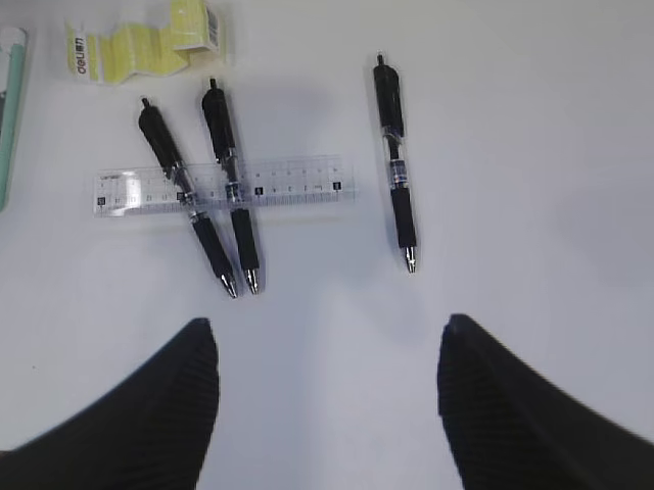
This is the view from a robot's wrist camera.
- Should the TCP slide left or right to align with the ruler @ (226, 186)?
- left
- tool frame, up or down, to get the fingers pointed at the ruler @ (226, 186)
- down
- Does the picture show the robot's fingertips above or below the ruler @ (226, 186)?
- below
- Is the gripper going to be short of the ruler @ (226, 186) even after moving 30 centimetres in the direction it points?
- no
